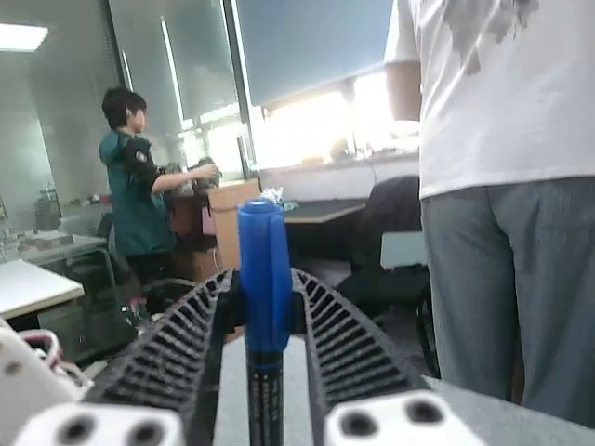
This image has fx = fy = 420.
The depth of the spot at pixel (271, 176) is 2.65 meters.
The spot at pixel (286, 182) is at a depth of 2.58 meters.
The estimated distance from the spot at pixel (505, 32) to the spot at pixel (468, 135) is 0.14 meters.
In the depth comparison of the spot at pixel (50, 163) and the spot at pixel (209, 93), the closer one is the spot at pixel (50, 163).
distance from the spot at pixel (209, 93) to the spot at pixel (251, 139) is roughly 0.52 meters
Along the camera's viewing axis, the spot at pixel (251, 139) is 2.74 meters out.
